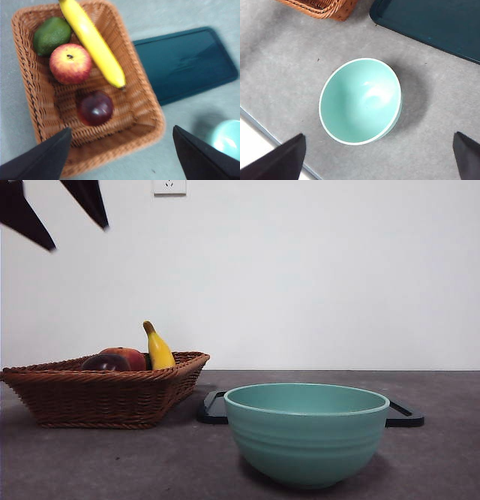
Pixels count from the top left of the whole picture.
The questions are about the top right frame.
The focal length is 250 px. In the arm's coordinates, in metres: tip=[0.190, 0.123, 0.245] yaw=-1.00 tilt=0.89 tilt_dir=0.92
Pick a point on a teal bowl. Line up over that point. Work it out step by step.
Teal bowl: at (360, 101)
Going straight down, the gripper lands at: (449, 177)
Error right in the picture ~ -0.121 m
Error up in the picture ~ 0.112 m
Picture right, in the arm's axes = (cos(yaw), sin(yaw)) = (cos(-1.00), sin(-1.00)) = (0.540, -0.841)
Picture up, in the arm's axes = (-sin(yaw), cos(yaw)) = (0.841, 0.540)
Move = error right * picture right + error up * picture up = -0.121 * (0.540, -0.841) + 0.112 * (0.841, 0.540) = (0.029, 0.162) m
Target = tip + move = (0.190, 0.123) + (0.029, 0.162) = (0.219, 0.285) m
Length of the move = sqrt(0.029**2 + 0.162**2) = 0.165 m
Lined up to begin with (within 0.02 m)? 0.165 >= 0.02, so no
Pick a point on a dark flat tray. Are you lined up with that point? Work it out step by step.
Dark flat tray: at (463, 7)
Going straight down, the gripper lands at: (449, 177)
Error right in the picture ~ 0.051 m
Error up in the picture ~ 0.240 m
Picture right, in the arm's axes = (cos(yaw), sin(yaw)) = (cos(-1.00), sin(-1.00)) = (0.540, -0.841)
Picture up, in the arm's axes = (-sin(yaw), cos(yaw)) = (0.841, 0.540)
Move = error right * picture right + error up * picture up = 0.051 * (0.540, -0.841) + 0.240 * (0.841, 0.540) = (0.229, 0.087) m
Target = tip + move = (0.190, 0.123) + (0.229, 0.087) = (0.419, 0.210) m
Length of the move = sqrt(0.229**2 + 0.087**2) = 0.245 m
Lined up (within 0.02 m)? 0.245 >= 0.02, so no
